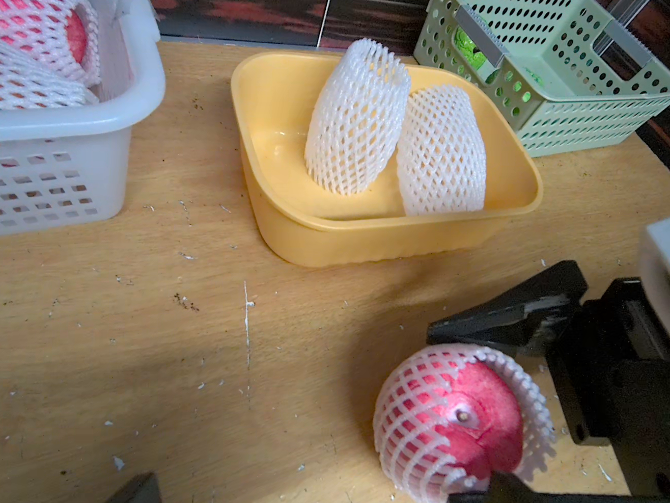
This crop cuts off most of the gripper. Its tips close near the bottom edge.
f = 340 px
Input: How much further along its pointing direction must the tool tip go to reach the level of the netted red apple at (468,427)? No need to be exact.
Output: 0.05 meters
Input: Give the lateral move that would center the gripper on the netted red apple at (468,427). No need to be exact.
Output: 0.07 meters to the right
